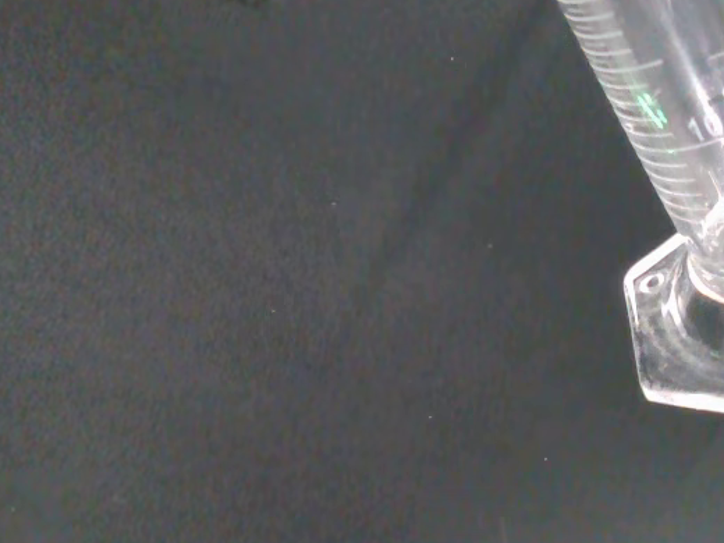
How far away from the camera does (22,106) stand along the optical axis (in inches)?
9.62

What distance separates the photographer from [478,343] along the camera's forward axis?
1.150 feet

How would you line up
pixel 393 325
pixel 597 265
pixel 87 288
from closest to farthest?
1. pixel 87 288
2. pixel 393 325
3. pixel 597 265

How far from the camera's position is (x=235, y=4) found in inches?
10.26

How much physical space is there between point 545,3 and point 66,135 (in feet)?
0.564

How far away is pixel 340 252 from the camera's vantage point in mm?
307

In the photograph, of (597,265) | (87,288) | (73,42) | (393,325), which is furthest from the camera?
(597,265)

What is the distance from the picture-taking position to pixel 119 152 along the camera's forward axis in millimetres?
261

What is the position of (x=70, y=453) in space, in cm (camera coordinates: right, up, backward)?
(-9.9, -6.2, -28.9)

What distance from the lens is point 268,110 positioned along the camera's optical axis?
10.89 inches

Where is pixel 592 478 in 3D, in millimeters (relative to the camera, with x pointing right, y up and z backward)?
(110, -99, -411)

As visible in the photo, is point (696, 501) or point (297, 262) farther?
point (696, 501)

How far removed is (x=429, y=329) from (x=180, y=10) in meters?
0.154

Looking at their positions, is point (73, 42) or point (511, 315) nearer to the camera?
point (73, 42)

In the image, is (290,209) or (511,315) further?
(511,315)

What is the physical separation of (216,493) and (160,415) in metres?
0.043

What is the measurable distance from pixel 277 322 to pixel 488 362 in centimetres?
9.9

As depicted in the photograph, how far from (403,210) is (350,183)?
25 mm

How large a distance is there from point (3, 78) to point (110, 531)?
0.533 ft

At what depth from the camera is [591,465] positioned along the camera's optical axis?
40.8cm

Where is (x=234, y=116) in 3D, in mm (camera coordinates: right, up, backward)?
(-41, 50, -273)

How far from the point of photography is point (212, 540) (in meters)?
0.327

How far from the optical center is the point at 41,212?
0.257 m
